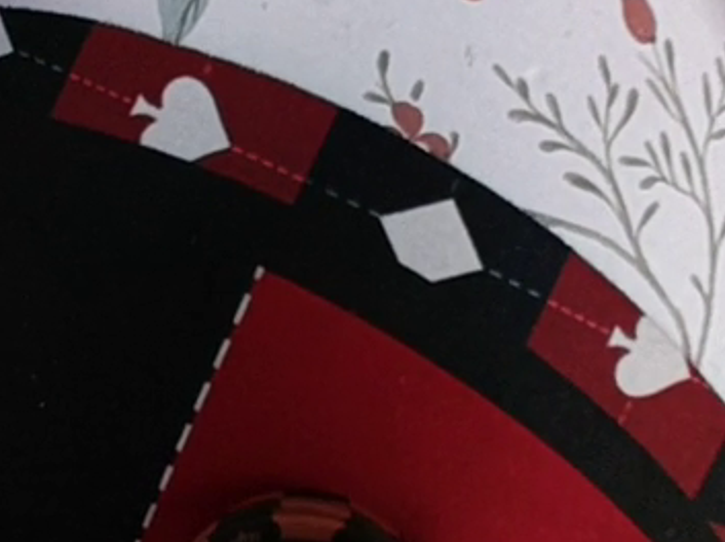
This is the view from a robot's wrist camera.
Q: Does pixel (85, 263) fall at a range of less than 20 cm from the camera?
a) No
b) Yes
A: b
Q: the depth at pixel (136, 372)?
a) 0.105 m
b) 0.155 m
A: a
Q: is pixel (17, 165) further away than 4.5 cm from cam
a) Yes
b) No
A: a
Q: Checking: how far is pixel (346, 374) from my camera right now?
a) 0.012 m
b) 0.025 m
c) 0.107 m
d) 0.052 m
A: c
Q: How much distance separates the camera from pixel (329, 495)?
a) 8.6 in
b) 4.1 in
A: b
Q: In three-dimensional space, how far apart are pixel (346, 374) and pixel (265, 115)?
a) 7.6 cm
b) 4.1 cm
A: b
